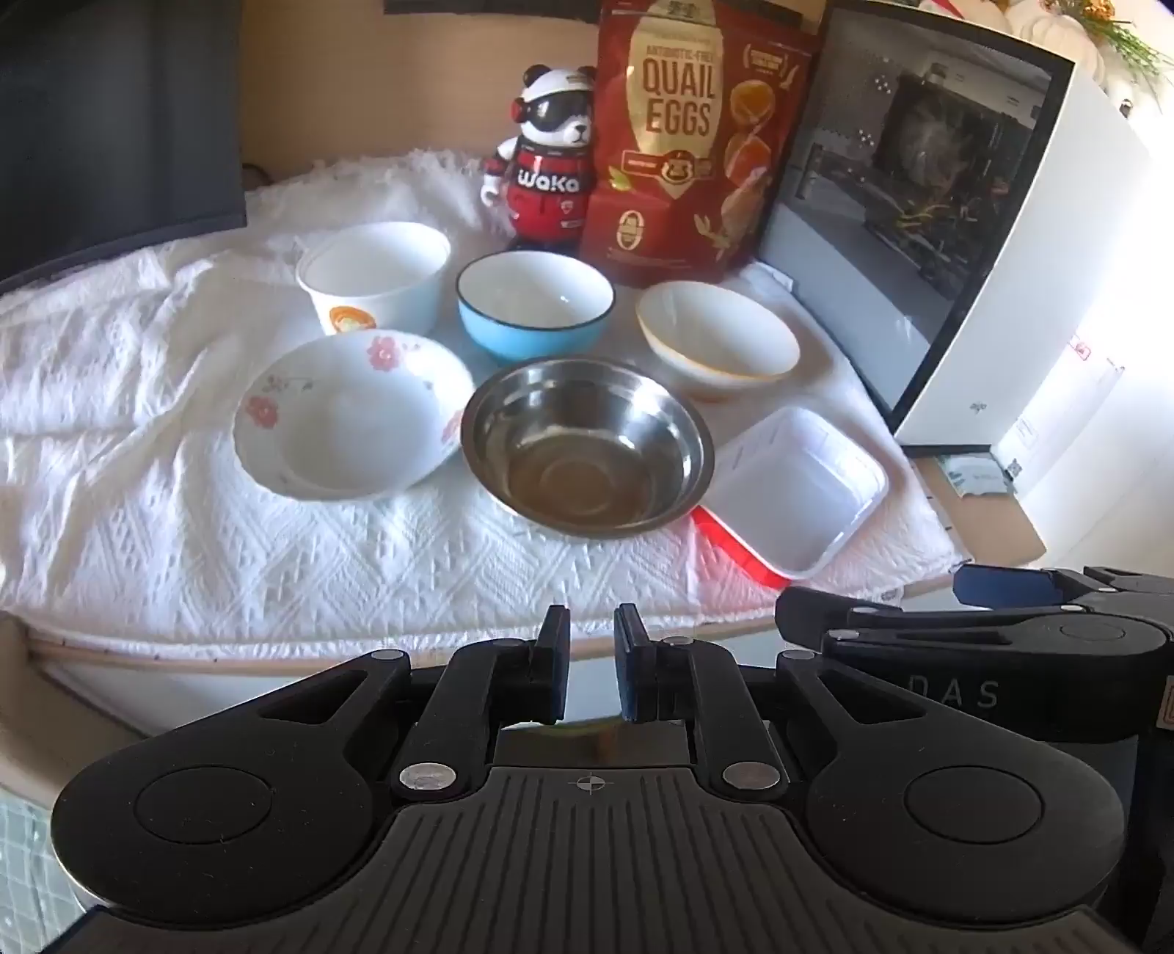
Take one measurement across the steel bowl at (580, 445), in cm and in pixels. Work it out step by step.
Actual size: about 17.0 cm
Edge pixels: (462, 448), (712, 448)
Apparent size = 712 - 462 = 250 px
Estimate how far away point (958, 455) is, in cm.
51.7
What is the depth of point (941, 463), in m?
0.514
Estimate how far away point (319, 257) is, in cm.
45.3
